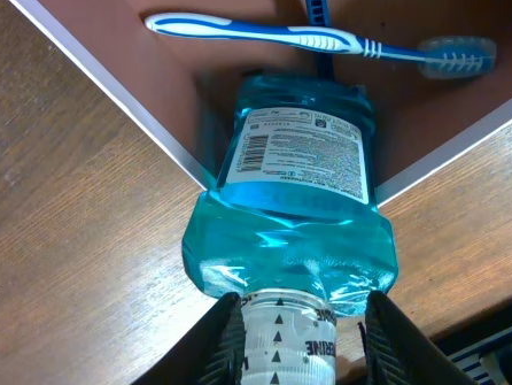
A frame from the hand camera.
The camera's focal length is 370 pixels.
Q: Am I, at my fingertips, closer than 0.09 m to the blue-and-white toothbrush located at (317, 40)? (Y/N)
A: N
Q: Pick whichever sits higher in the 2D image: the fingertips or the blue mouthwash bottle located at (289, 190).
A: the blue mouthwash bottle located at (289, 190)
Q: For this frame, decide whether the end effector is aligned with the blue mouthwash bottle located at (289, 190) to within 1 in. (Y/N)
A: Y
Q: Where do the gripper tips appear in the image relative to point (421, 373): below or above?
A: above
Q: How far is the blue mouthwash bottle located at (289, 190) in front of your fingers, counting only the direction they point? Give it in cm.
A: 5
